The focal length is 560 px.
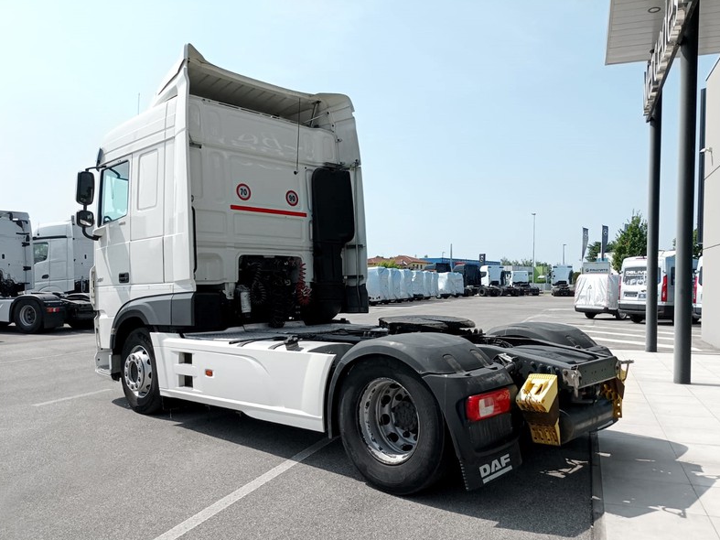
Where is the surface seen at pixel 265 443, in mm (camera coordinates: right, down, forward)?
(-863, 1587, 5152)

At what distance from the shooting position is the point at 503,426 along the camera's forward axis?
3.66 m

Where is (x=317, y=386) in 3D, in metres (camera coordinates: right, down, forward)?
(-0.32, 0.89, 4.30)

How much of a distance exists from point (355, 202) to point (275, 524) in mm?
4484

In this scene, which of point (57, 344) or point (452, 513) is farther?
point (57, 344)

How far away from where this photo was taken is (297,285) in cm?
676

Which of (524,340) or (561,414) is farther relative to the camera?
(524,340)

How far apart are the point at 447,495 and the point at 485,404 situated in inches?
30.5

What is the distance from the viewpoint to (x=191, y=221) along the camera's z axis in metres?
5.58

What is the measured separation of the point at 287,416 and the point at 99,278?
3.74 meters

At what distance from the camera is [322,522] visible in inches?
136

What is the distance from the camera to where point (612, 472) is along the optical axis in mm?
4272

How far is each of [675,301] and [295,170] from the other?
585 cm

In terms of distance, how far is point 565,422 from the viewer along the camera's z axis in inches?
150

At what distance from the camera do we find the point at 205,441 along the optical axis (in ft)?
17.1

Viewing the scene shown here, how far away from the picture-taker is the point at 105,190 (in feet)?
22.7

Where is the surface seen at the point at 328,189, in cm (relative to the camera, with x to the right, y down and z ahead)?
(-39, -99, 698)

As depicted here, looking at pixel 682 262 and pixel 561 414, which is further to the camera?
pixel 682 262

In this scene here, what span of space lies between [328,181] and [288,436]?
10.3ft

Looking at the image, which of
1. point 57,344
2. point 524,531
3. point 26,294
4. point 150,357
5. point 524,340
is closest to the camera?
point 524,531

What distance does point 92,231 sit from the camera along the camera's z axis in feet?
23.2

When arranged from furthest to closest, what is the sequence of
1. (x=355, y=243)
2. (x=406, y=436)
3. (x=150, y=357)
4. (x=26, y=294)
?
(x=26, y=294)
(x=355, y=243)
(x=150, y=357)
(x=406, y=436)

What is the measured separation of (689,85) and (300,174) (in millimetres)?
5877
